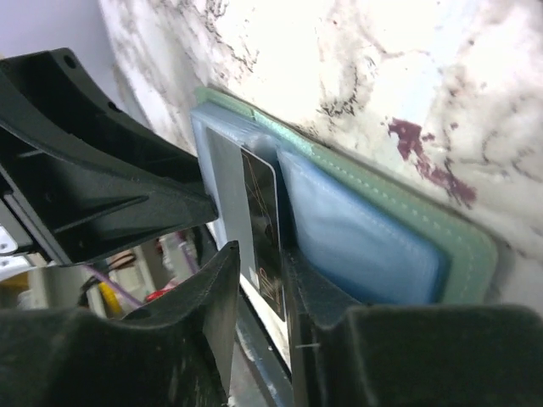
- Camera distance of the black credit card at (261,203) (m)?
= 0.132
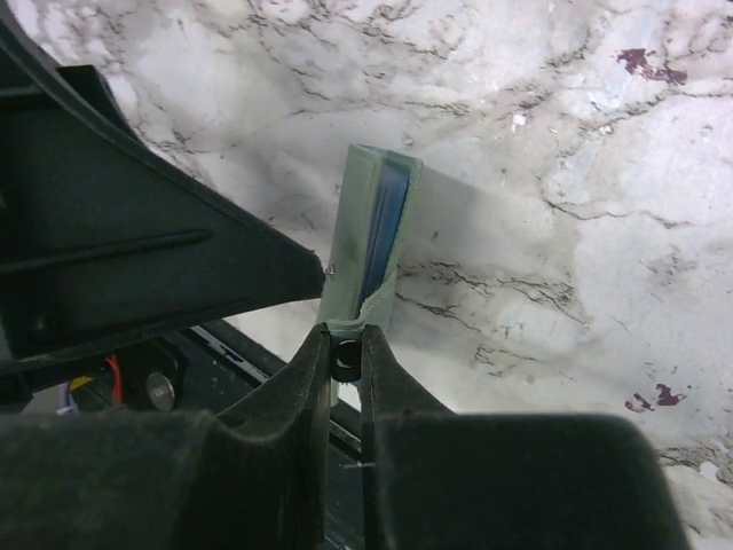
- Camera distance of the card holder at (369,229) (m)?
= 0.170
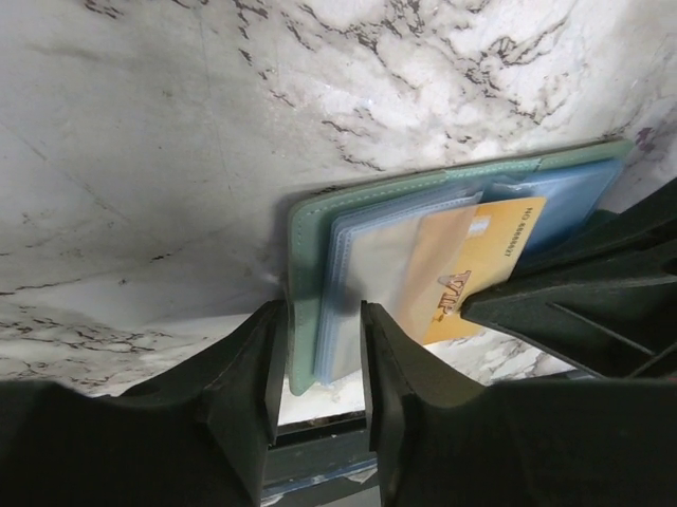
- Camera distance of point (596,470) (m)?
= 0.029
